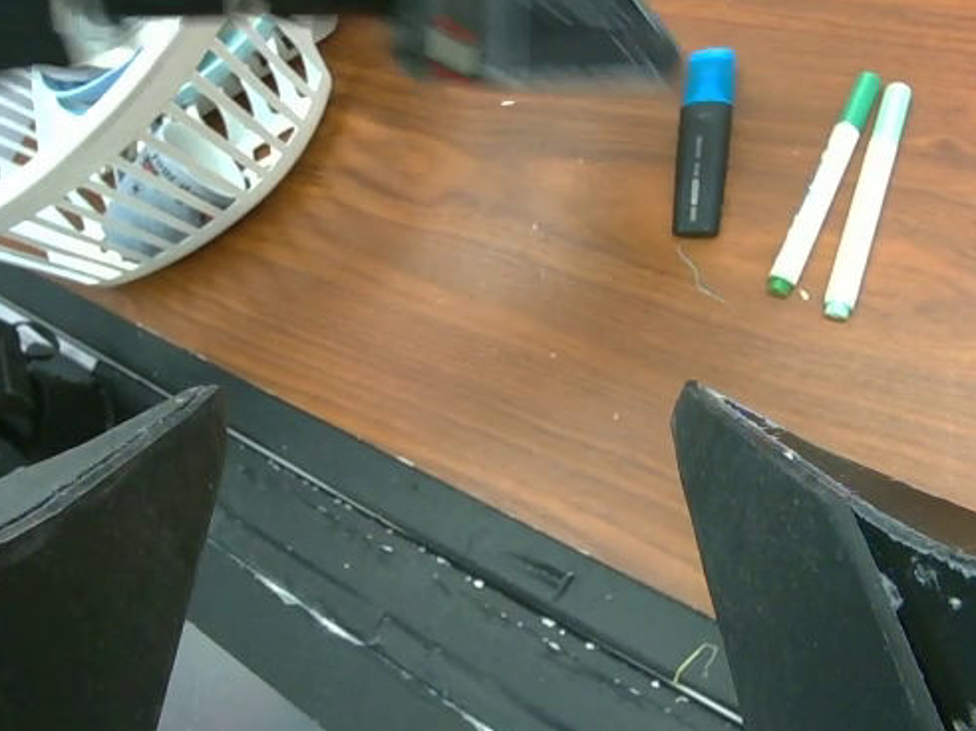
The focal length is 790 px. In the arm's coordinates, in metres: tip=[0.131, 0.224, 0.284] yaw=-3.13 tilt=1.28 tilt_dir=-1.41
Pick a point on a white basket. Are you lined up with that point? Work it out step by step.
White basket: at (100, 142)
Going straight down, the gripper lands at: (692, 530)
Error right in the picture ≈ -0.256 m
Error up in the picture ≈ 0.194 m
Picture right, in the arm's axes = (cos(yaw), sin(yaw)) = (cos(-3.13), sin(-3.13)) = (-1.000, -0.012)
Picture up, in the arm's axes = (-sin(yaw), cos(yaw)) = (0.012, -1.000)
Move = error right × picture right + error up × picture up = -0.256 × (-1.000, -0.012) + 0.194 × (0.012, -1.000) = (0.258, -0.191) m
Target = tip + move = (0.131, 0.224) + (0.258, -0.191) = (0.389, 0.033) m
Length of the move = √(0.258² + (-0.191)²) = 0.321 m
Lined up (within 0.02 m)? 0.321 ≥ 0.02, so no
